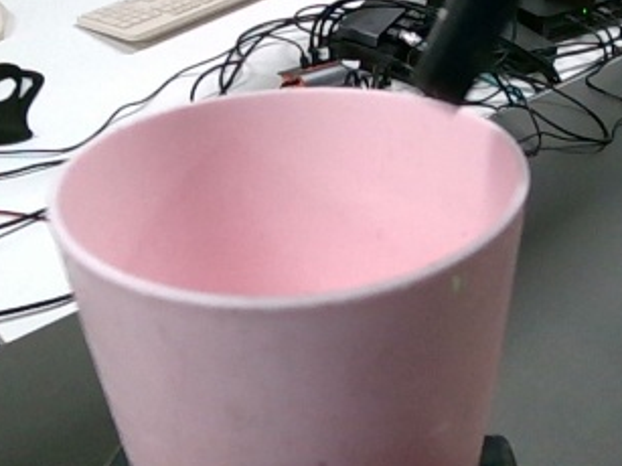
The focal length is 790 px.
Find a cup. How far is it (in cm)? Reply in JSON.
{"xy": [290, 258], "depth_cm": 16.0}
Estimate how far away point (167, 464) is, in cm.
11.0
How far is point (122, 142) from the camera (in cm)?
13.1
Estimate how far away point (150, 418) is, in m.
0.105
